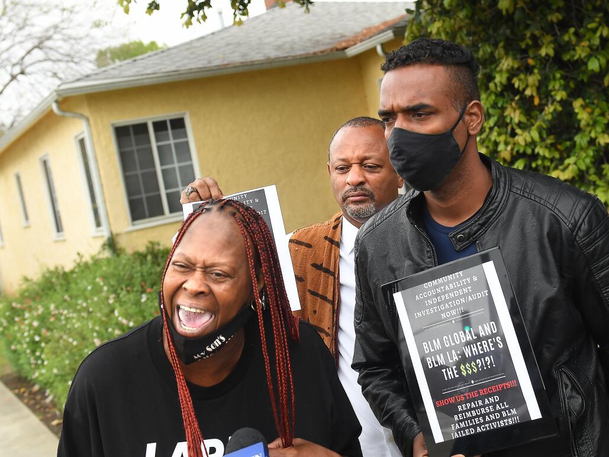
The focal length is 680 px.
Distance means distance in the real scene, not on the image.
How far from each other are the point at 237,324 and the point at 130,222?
1113 centimetres

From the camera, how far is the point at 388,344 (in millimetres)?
2276

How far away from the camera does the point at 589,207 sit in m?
1.95

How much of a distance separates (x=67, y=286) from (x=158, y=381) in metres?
10.2

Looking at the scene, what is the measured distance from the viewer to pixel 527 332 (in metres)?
1.87

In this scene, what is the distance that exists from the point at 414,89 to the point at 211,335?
3.13 ft

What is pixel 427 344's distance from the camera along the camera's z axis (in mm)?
1922

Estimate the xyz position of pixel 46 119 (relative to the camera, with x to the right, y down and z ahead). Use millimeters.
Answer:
(-5691, -2395, 14917)

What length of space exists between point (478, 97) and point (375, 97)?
37.1ft

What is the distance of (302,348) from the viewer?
2.02 metres

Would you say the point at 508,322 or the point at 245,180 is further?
the point at 245,180

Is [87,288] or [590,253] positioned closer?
[590,253]

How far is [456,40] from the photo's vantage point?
6.71 meters

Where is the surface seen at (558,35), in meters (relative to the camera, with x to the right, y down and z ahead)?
(2.32, -1.76, 6.22)

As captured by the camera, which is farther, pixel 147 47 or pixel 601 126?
pixel 147 47

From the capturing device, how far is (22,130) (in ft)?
50.1

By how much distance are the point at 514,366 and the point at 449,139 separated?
0.71 metres

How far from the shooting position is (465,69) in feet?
6.99

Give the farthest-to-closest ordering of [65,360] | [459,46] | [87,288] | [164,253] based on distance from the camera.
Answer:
1. [164,253]
2. [87,288]
3. [65,360]
4. [459,46]

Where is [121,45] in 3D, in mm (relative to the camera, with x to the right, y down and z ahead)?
(-10189, -10171, 37595)

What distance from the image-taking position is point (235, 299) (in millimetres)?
1855

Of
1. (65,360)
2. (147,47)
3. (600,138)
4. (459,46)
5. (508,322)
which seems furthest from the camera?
(147,47)

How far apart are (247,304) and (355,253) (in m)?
0.60
